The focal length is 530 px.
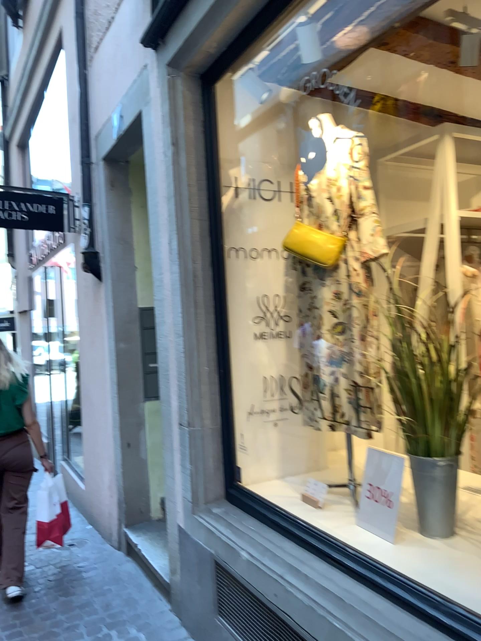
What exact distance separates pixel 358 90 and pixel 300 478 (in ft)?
7.32

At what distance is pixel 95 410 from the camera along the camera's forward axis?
4.11m

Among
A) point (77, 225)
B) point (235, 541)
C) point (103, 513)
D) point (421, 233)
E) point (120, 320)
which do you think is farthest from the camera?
point (77, 225)

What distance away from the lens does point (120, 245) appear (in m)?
3.69

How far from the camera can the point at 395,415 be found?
2217mm

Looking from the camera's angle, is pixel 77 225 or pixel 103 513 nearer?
pixel 103 513

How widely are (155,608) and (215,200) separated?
7.29 feet

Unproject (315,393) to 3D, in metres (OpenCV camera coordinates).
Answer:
(0.34, 0.34, 2.46)

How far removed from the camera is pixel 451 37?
2617 mm

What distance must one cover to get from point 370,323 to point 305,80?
3.63 feet

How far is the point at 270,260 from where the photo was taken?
2.71m

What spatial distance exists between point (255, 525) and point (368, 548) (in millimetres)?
512

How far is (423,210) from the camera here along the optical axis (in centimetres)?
356

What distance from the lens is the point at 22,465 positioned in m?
3.37

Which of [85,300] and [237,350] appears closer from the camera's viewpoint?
[237,350]

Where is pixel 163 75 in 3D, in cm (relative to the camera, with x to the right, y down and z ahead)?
(-38, -118, 259)

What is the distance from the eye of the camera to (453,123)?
3.44m

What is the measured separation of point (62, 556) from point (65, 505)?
0.38 m

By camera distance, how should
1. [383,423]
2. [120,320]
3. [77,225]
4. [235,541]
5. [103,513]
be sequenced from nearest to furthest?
[235,541]
[383,423]
[120,320]
[103,513]
[77,225]

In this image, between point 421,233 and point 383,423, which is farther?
point 421,233

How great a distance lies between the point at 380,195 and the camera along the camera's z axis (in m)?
3.44

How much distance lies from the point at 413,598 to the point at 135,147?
117 inches

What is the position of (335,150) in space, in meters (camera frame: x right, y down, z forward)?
(0.40, -0.72, 2.28)
